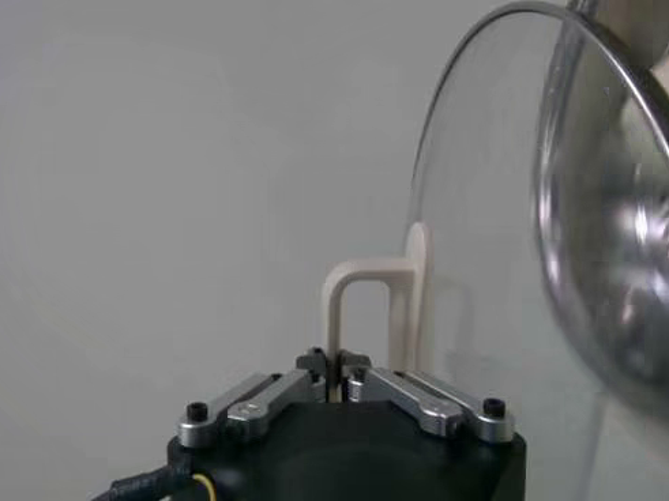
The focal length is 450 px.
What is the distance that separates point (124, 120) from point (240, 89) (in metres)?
0.148

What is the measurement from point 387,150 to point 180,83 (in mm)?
258

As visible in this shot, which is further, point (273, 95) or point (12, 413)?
point (12, 413)

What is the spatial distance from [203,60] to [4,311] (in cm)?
41.4

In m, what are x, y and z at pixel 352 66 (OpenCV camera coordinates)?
(0.019, -0.210, 0.518)

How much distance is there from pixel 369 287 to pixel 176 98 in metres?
0.326

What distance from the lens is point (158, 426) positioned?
57.8 cm

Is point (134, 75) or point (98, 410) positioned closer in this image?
point (134, 75)

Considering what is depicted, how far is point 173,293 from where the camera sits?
556 millimetres

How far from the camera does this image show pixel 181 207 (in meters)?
0.543

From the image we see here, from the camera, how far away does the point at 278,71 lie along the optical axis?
0.520 meters

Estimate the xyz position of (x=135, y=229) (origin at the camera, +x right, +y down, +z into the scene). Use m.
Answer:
(-0.249, -0.026, 0.547)

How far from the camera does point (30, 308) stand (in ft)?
1.831

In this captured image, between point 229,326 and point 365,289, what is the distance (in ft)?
0.583

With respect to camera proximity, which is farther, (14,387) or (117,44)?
(14,387)

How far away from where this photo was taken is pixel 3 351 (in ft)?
1.850

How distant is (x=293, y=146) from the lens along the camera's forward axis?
0.531 m

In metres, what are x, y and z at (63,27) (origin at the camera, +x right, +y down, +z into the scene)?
(-0.326, -0.268, 0.519)

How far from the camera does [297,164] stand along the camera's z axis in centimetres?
53.4

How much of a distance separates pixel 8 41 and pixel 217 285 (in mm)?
390

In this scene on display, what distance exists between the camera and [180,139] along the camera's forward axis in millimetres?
533
